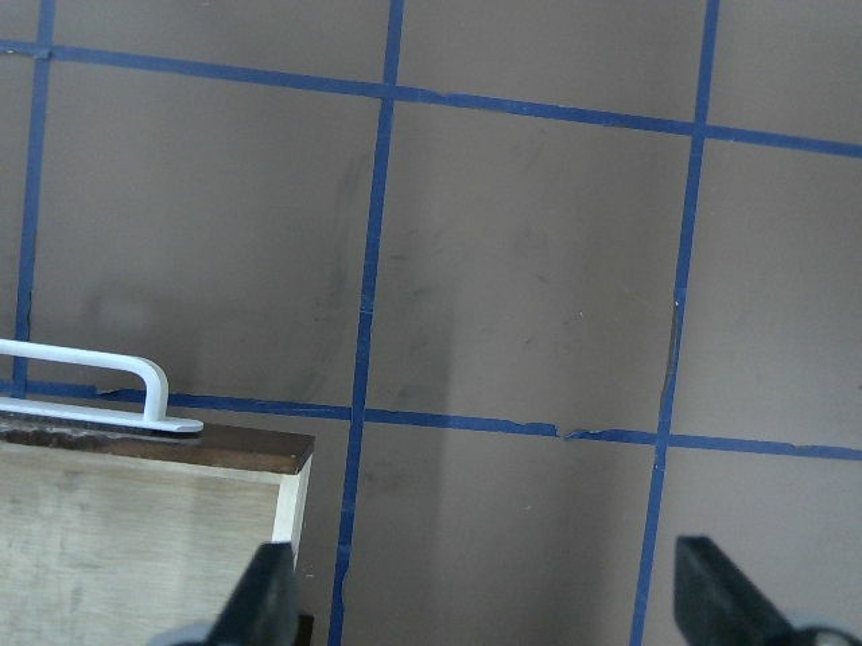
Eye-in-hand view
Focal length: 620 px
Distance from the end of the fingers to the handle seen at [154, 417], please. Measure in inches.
8.6

